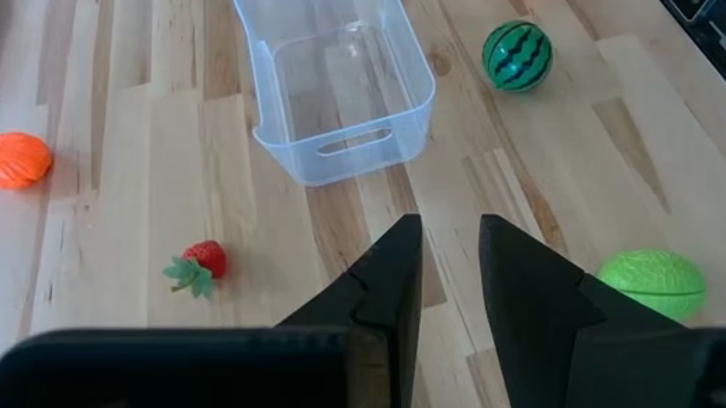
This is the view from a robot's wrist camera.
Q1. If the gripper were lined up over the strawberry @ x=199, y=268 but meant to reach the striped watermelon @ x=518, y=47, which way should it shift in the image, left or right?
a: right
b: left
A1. a: right

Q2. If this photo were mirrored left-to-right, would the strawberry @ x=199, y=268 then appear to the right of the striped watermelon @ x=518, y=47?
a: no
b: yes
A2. b: yes

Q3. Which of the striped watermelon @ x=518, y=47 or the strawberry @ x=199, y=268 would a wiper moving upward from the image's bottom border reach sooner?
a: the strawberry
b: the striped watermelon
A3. a: the strawberry

